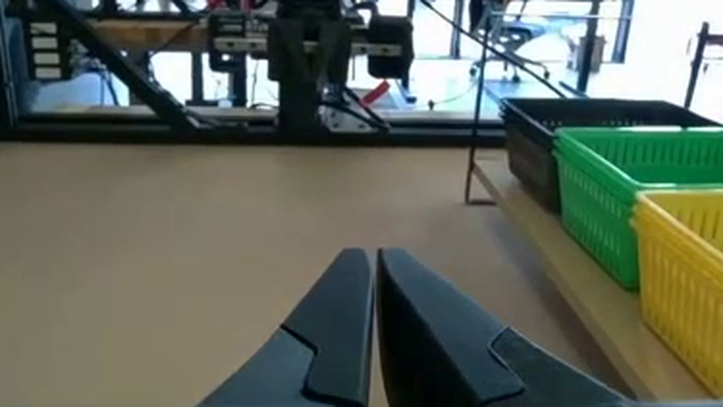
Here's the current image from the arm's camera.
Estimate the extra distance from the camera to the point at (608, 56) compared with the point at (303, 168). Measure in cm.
352.0
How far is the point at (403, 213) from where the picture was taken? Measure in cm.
58.2
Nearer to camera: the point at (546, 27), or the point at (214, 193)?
point at (214, 193)
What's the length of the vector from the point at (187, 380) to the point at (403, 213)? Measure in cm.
28.3
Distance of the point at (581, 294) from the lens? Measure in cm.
38.3
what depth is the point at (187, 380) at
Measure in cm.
35.0
